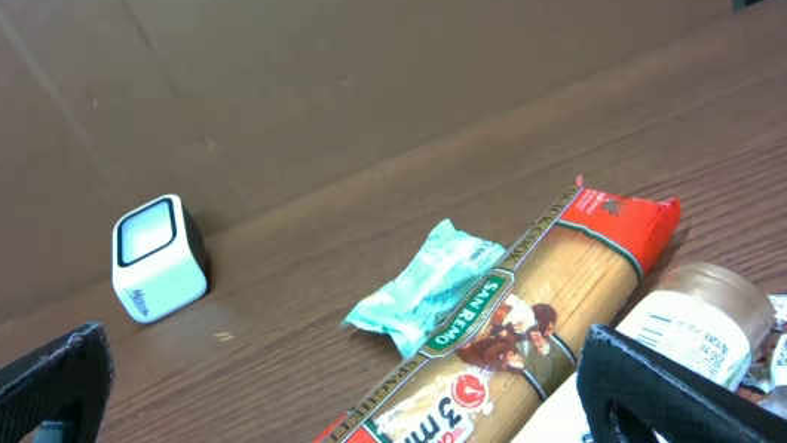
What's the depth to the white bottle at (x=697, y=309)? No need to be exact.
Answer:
~23 centimeters.
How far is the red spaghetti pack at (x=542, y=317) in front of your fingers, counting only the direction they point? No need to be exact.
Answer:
~14 centimeters.
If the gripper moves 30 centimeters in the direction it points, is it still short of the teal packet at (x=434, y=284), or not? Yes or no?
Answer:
No.
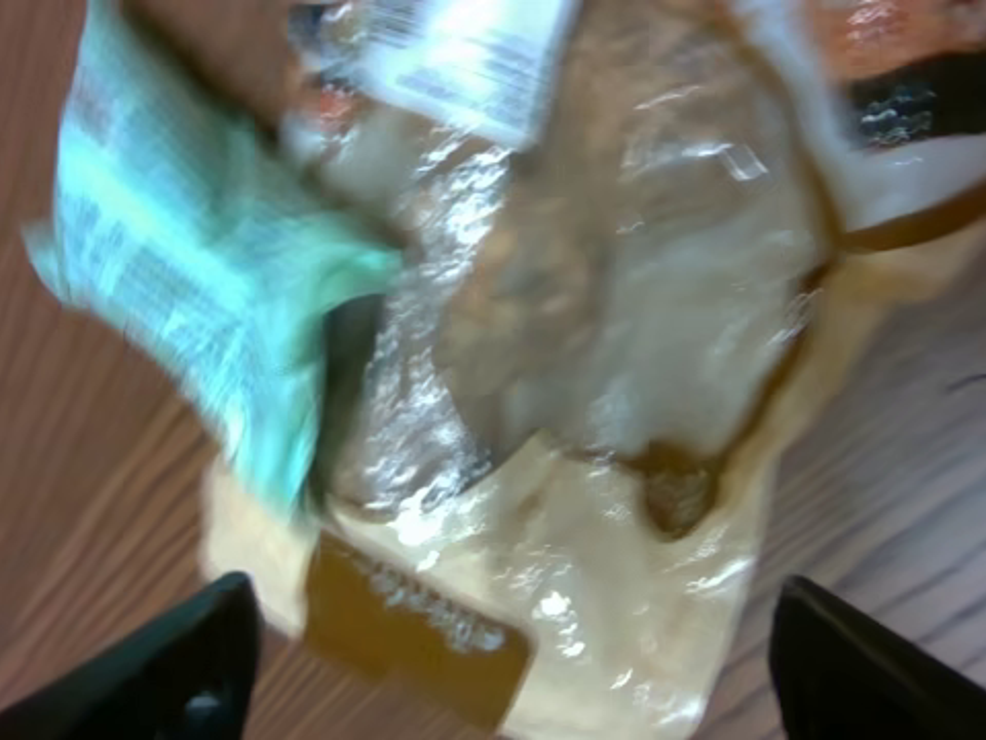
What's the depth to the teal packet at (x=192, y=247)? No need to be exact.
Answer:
~17 centimeters.
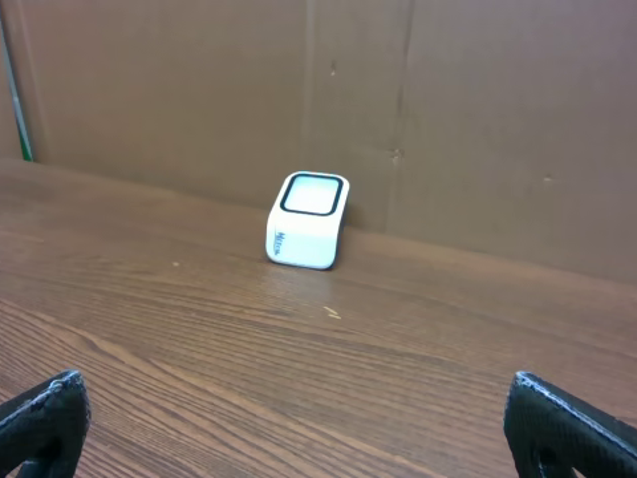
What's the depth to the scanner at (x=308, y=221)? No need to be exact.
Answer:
~53 centimeters.
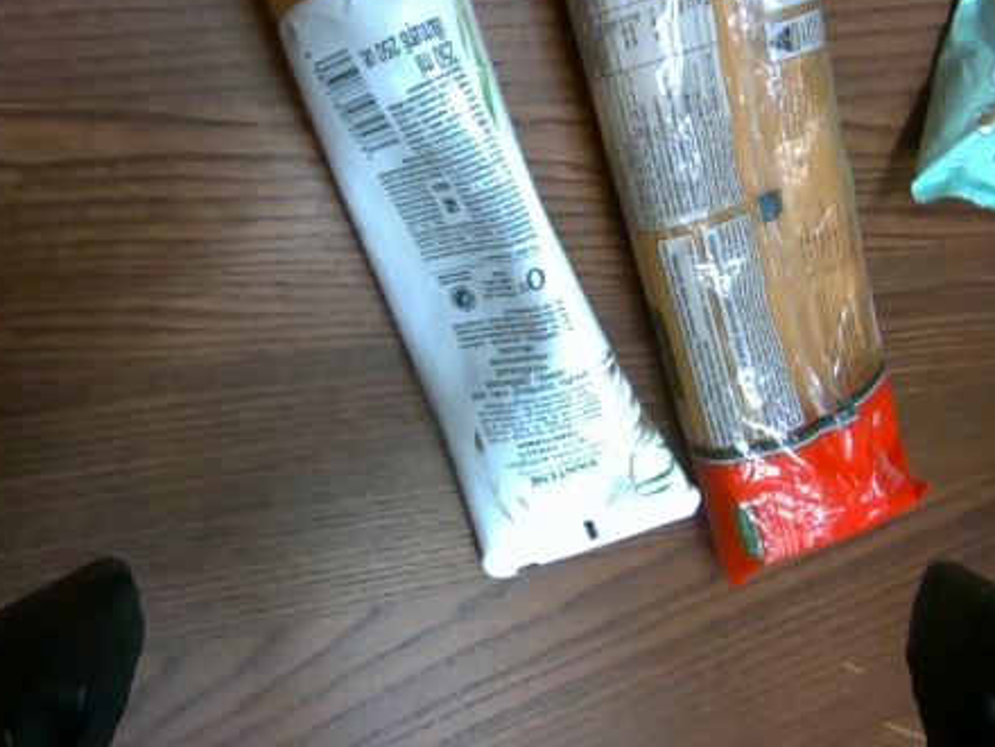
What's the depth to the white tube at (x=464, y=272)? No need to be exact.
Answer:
~20 centimeters.
